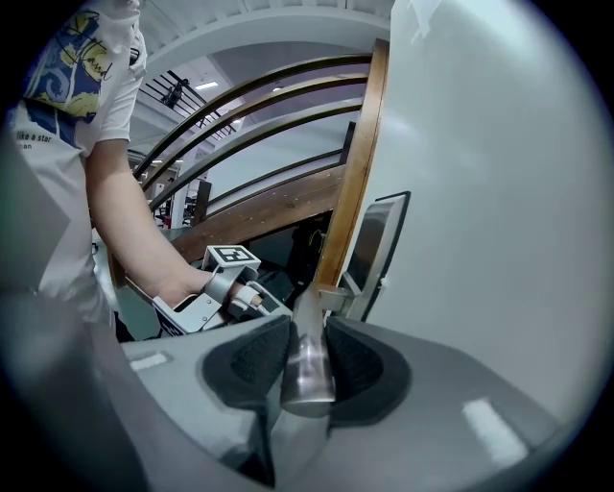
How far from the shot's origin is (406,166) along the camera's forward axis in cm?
11.0

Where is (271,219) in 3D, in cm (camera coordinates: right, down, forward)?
(-17.5, -12.3, 68.5)

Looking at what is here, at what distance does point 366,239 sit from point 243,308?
16.0 centimetres

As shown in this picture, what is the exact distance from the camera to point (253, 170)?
5.869 ft

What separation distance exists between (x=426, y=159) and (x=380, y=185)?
85mm

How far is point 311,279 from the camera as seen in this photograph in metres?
1.16

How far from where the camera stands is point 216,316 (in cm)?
12.7

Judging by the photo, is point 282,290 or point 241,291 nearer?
point 241,291

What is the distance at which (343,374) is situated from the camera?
7.8cm

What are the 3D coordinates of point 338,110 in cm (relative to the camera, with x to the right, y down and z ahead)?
(13.5, -59.9, 50.5)

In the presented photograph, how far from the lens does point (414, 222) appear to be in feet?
0.29

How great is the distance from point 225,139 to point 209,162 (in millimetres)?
1854

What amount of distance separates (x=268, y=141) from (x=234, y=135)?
0.57 m

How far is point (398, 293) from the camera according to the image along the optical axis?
8.7 cm

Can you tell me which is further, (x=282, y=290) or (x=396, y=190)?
(x=282, y=290)

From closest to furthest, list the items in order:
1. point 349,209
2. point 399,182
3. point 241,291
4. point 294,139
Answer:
point 399,182 < point 241,291 < point 349,209 < point 294,139

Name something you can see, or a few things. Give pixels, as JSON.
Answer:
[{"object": "steel door handle", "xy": [310, 376]}]

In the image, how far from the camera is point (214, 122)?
0.51 metres
